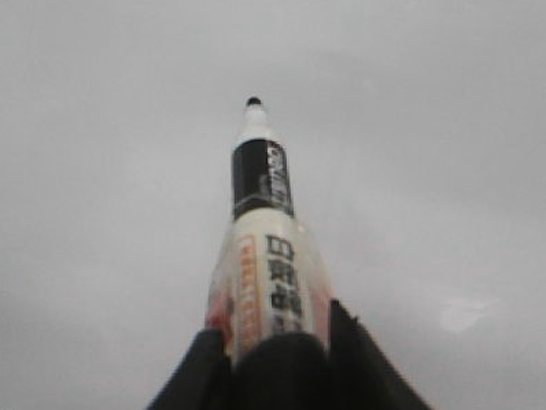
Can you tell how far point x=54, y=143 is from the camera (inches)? 13.3 inches.
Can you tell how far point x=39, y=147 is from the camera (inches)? 13.5 inches.
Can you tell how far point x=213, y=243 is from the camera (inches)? 12.8 inches.
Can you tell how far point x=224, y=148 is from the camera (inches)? 11.7 inches.
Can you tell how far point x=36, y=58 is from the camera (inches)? 12.5 inches.
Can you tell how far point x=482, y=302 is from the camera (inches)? 11.0 inches.
